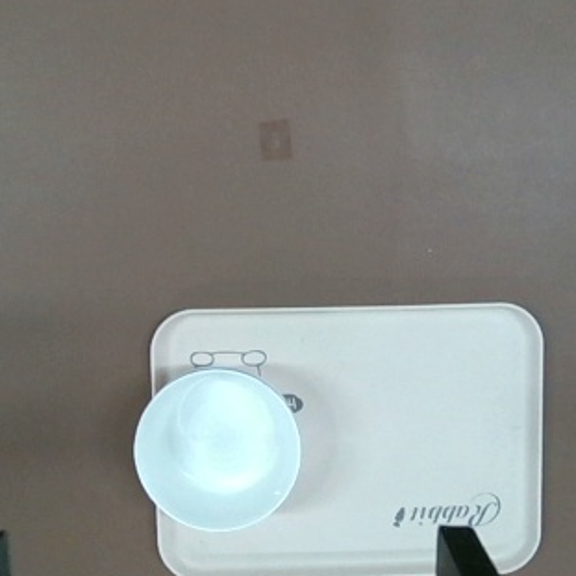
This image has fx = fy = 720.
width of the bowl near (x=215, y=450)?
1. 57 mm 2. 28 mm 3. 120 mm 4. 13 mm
3
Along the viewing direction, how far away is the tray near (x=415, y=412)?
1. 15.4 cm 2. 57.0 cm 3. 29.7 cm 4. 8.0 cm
2
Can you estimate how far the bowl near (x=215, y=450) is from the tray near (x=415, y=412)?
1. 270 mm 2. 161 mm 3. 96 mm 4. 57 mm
2
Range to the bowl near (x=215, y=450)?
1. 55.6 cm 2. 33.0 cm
1
